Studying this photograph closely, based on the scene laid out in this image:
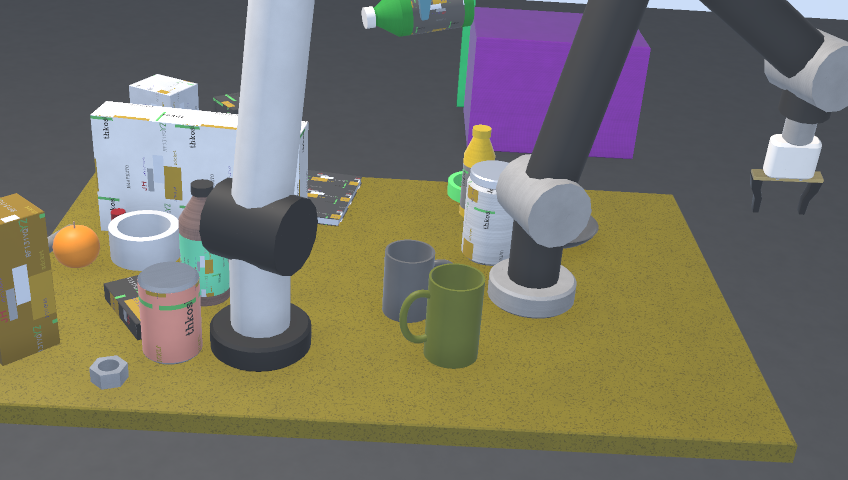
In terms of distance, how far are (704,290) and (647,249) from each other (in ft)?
0.451

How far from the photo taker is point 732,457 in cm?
123.3

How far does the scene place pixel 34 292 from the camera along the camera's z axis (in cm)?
125.9

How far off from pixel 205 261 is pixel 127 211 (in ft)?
0.835

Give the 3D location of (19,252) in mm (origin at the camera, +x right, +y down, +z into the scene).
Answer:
(-478, 15, 1224)

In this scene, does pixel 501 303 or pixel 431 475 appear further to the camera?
pixel 431 475

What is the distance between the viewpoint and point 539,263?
1425 mm

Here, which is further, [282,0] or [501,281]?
[501,281]

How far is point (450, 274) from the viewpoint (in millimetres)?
1332

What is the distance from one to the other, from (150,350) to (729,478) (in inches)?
58.96

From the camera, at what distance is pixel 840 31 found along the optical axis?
5.774 m

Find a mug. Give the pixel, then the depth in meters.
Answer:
(407, 277), 1.376 meters

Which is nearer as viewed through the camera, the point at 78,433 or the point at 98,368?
the point at 98,368

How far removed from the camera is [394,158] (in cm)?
379.5

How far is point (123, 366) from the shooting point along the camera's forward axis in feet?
4.084

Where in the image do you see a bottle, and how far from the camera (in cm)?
[410, 20], 147.2 cm

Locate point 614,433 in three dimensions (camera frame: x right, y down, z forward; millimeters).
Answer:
(225, 228, 1220)

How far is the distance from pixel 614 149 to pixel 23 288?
294.5 cm

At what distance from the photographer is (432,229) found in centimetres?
166.3
